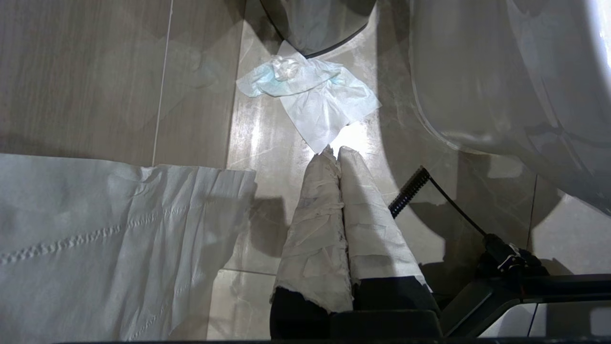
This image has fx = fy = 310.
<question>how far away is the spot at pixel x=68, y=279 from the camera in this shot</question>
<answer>9.3 centimetres</answer>
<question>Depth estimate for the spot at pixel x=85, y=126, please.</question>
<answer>24.8 centimetres</answer>
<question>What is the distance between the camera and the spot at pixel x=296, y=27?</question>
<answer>51.0 centimetres</answer>
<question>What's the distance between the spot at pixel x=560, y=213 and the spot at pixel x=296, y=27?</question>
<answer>62.1 centimetres</answer>
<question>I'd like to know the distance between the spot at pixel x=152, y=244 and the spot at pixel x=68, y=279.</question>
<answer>4.9 centimetres</answer>
